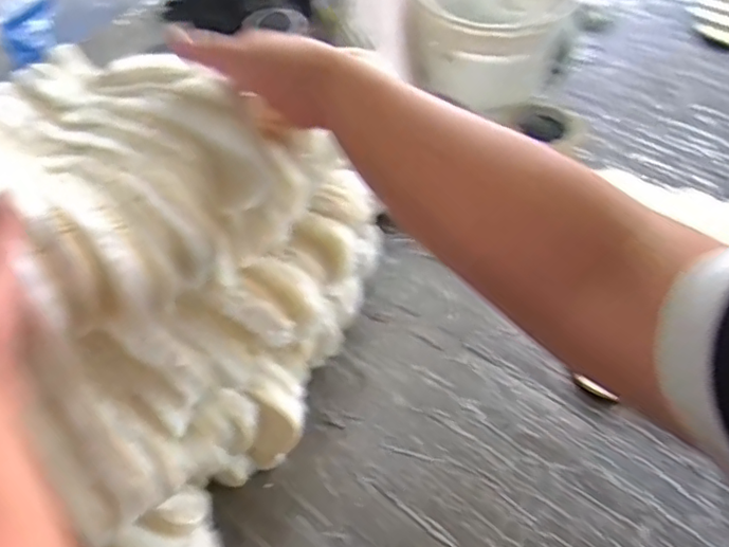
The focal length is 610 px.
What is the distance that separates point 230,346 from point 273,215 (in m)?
0.111

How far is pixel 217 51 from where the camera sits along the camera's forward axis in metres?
0.408

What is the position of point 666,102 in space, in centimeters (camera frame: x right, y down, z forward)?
(47.7, -27.6, 104.8)

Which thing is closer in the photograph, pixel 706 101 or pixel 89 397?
pixel 89 397

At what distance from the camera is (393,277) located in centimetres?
81.3

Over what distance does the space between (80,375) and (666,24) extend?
1.172 meters

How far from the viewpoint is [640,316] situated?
315 mm

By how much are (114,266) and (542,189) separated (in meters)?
0.252

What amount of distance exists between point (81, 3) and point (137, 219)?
4.785 ft

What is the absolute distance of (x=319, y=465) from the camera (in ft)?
2.103

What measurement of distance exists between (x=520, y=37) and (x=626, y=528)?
22.42 inches

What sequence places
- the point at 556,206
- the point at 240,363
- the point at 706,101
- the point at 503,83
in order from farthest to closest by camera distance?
the point at 706,101
the point at 503,83
the point at 240,363
the point at 556,206

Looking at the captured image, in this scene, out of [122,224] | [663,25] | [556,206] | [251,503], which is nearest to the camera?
[556,206]

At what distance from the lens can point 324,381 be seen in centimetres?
71.2

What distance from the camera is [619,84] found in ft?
3.571

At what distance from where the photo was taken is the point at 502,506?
2.061ft

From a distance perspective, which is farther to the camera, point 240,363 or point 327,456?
point 327,456

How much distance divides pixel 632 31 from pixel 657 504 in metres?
0.873

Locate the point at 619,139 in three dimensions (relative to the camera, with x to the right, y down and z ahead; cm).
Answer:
(38.2, -20.5, 98.4)

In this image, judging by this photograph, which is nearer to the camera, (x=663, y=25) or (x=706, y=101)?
(x=706, y=101)

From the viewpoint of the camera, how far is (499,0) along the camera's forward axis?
928 mm

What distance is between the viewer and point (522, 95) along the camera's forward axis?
87.8cm

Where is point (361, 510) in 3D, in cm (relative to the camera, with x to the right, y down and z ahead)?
(-0.6, 23.7, 61.5)
